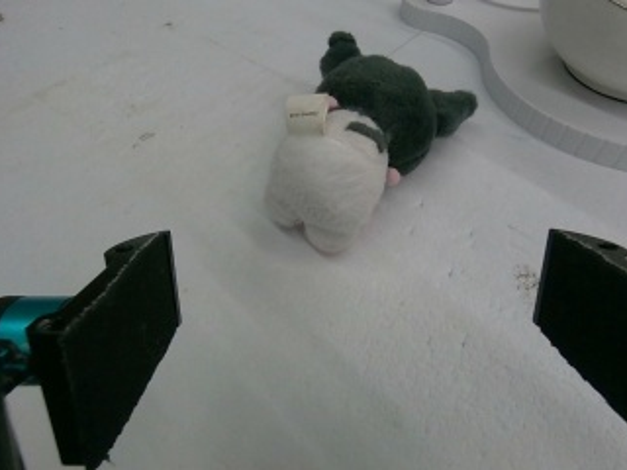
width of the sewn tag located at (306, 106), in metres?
0.016 metres
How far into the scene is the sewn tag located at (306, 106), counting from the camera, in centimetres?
16.6 centimetres
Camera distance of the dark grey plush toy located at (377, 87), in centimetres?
18.8 centimetres
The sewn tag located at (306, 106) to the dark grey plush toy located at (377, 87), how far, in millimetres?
41 millimetres
